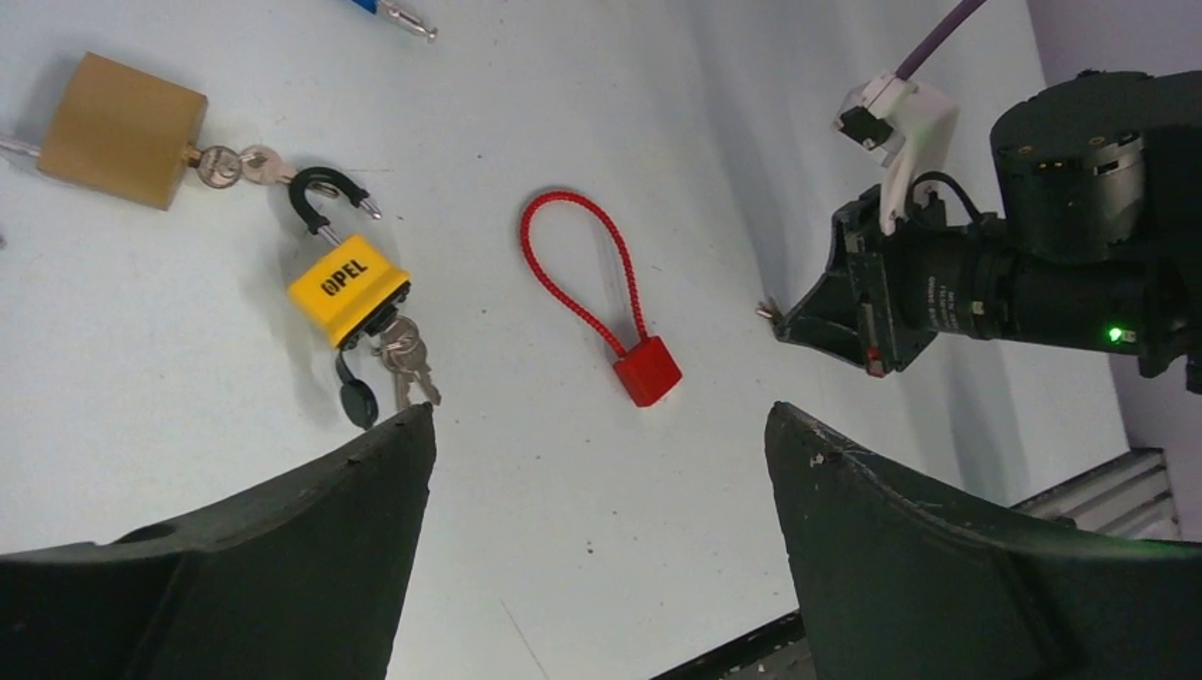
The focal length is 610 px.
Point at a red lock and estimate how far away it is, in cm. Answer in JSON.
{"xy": [648, 371], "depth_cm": 36.0}
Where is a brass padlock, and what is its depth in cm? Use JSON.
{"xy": [118, 145], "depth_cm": 25.6}
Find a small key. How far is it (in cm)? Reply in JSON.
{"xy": [268, 170], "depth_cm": 29.4}
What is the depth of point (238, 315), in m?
0.283
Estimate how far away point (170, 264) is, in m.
0.273
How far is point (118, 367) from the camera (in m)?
0.259
